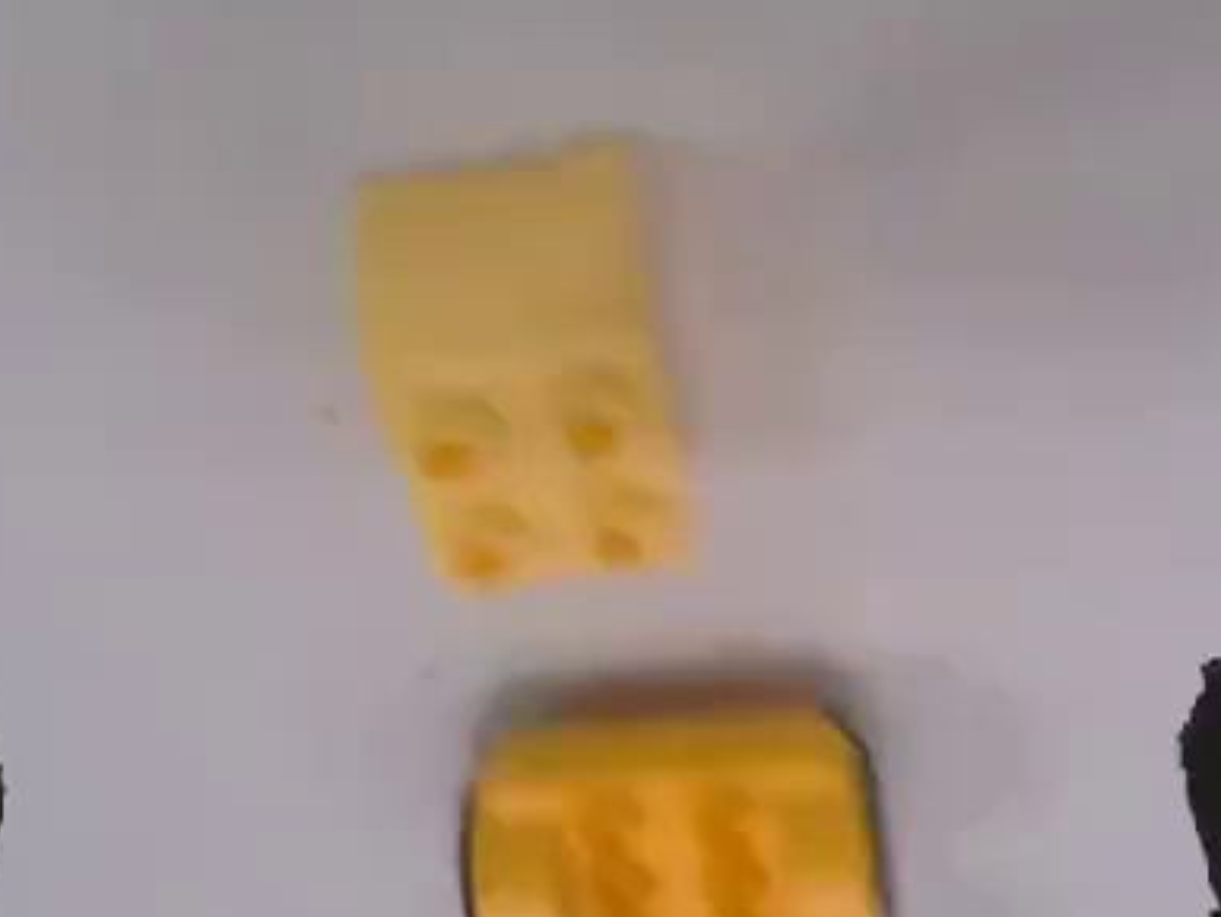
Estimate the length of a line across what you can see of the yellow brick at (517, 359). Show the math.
Actual size ~ 5.2 cm
Edges: (486, 159), (551, 579)
Apparent size = sqrt((551 - 486)**2 + (579 - 159)**2) = 425 px
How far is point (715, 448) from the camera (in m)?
0.17
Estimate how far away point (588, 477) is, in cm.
14.5
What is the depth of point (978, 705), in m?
0.20
